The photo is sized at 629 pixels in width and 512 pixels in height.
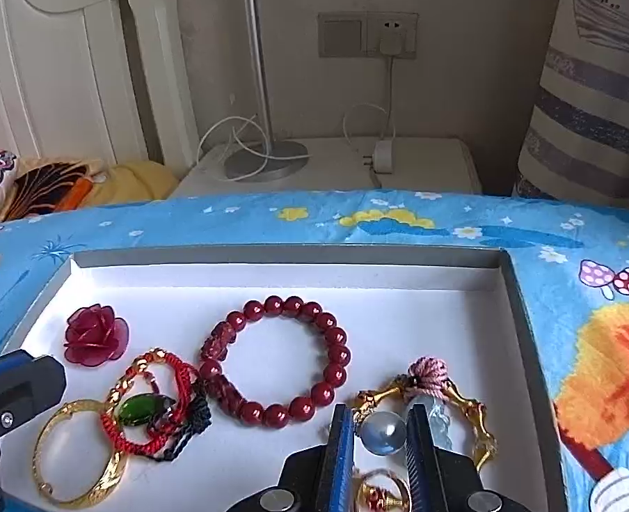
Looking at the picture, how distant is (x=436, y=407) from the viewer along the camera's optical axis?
168 mm

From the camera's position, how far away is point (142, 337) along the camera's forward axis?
0.241 m

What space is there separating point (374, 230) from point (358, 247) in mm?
59

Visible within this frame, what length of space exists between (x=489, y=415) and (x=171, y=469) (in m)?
0.149

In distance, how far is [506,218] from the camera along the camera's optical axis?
0.298 metres

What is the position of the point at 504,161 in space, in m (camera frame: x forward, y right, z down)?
(0.780, 0.367, -0.196)

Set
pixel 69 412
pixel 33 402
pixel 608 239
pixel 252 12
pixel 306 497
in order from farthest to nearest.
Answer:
pixel 252 12, pixel 608 239, pixel 69 412, pixel 33 402, pixel 306 497

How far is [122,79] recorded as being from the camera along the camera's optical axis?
76.3 centimetres

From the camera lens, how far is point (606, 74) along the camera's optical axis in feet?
1.233

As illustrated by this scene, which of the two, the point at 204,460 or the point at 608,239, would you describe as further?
the point at 608,239

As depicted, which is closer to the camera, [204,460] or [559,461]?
[559,461]

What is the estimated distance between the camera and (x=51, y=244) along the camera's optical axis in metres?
0.332

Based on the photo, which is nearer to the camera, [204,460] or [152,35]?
[204,460]

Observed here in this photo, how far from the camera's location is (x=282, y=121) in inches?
32.24

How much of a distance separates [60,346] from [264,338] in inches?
5.59

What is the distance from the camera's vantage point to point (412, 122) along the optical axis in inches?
30.44

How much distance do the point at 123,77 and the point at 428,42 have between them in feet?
1.928

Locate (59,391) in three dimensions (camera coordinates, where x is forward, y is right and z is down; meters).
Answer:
(0.136, -0.099, 0.046)

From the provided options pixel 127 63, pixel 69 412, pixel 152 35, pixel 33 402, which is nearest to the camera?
pixel 33 402

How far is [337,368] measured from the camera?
19.5cm

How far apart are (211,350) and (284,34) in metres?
0.678

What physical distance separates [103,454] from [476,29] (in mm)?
782

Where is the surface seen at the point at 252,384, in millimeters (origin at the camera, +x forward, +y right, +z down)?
(206, -32, 63)
